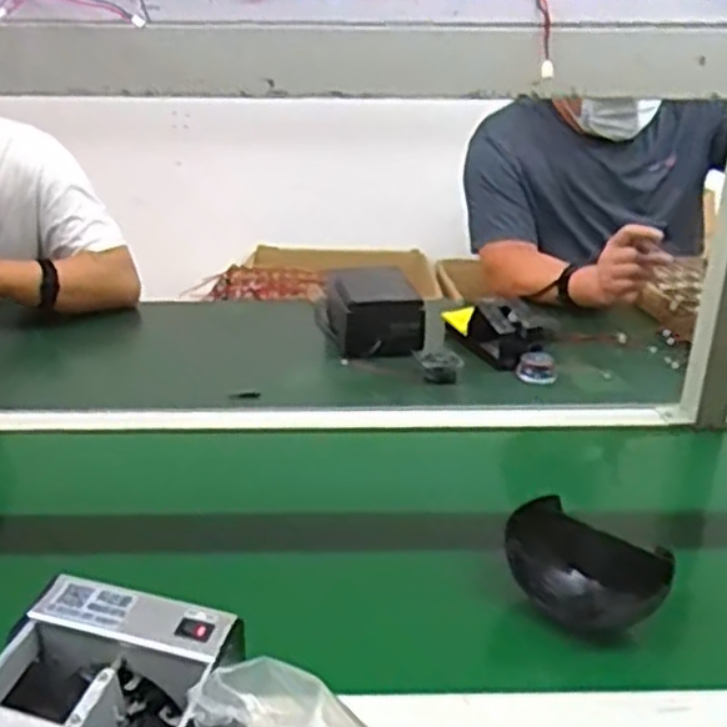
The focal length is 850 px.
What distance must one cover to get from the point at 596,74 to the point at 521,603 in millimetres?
509

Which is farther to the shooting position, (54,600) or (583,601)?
(583,601)

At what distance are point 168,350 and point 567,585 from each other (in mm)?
839

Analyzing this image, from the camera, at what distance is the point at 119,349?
1346 mm

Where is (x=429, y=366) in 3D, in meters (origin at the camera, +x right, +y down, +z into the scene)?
(0.083, 0.002, 1.129)

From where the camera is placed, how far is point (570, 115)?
4.667 ft

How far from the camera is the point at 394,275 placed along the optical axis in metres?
1.309

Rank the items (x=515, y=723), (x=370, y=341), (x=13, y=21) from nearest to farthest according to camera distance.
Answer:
(x=13, y=21)
(x=515, y=723)
(x=370, y=341)

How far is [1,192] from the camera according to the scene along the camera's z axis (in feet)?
4.077

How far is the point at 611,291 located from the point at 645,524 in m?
0.337

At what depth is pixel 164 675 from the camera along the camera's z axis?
0.514 meters

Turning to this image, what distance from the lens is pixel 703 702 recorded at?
0.680 m

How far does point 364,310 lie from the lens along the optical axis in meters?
1.181

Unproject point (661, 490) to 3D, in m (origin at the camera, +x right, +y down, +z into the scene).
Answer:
(0.362, 0.152, 1.107)

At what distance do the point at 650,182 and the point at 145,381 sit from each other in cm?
92.2

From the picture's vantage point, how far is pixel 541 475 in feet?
5.289

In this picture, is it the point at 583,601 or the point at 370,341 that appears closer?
the point at 583,601

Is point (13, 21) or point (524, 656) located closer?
point (13, 21)

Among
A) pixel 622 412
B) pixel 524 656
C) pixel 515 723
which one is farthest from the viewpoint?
pixel 622 412

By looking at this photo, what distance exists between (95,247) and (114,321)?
5.12 inches

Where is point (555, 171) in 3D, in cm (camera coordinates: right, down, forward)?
(33.0, -33.5, 150.1)

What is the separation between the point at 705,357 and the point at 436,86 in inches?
26.44

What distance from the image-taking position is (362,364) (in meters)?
1.177
